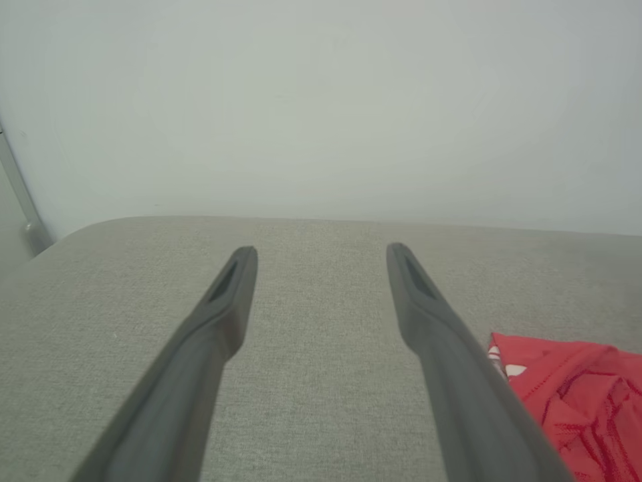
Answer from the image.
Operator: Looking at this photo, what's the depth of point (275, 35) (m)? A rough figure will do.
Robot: Approximately 0.54 m.
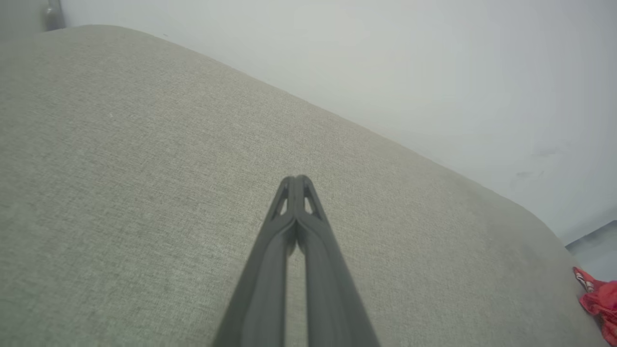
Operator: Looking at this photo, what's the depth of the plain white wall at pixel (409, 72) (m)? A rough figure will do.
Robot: Approximately 0.58 m.
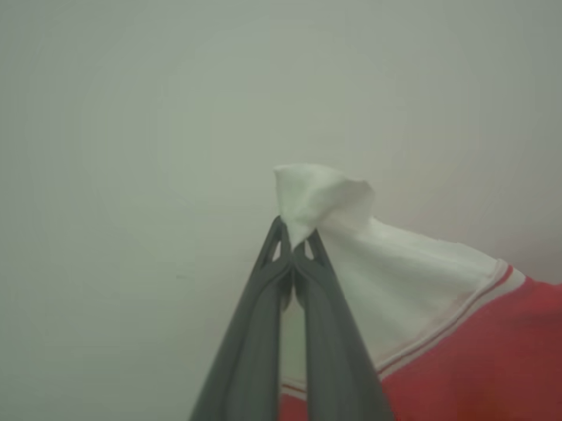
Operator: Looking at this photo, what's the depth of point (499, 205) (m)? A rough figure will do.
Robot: Approximately 0.25 m.
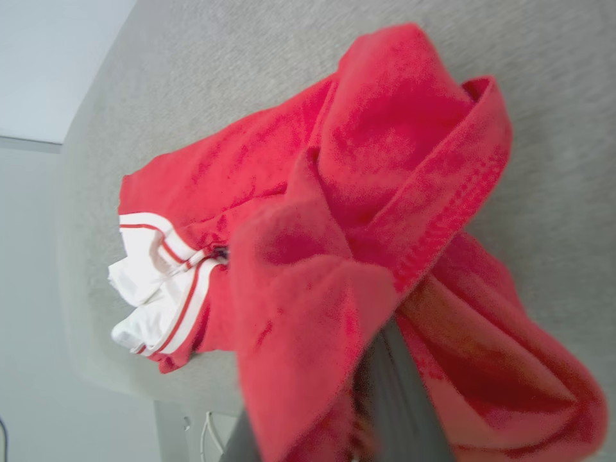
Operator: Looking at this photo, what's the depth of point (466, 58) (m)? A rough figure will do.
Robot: Approximately 0.13 m.
